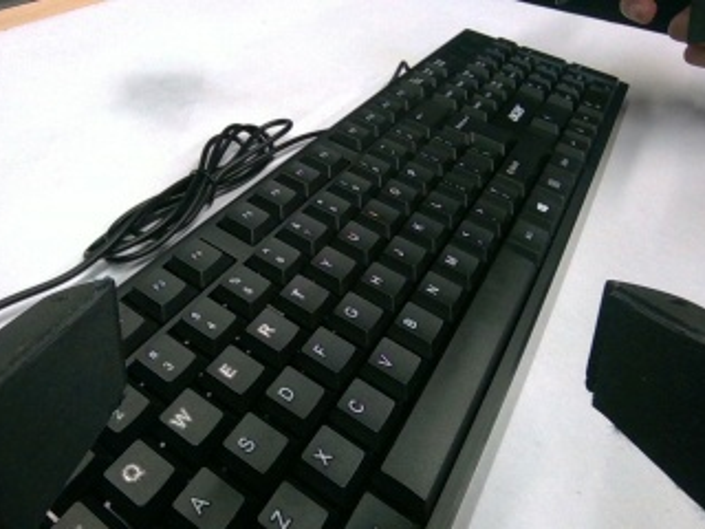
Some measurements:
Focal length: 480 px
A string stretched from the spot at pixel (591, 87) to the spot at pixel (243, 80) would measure 239 millimetres.
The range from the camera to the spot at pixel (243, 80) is 322 millimetres.
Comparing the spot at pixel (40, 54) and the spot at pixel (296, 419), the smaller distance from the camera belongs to the spot at pixel (296, 419).
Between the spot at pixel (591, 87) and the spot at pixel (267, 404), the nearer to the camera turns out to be the spot at pixel (267, 404).
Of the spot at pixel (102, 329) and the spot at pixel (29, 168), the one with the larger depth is the spot at pixel (29, 168).
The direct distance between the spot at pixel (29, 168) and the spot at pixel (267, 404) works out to 186 millimetres.
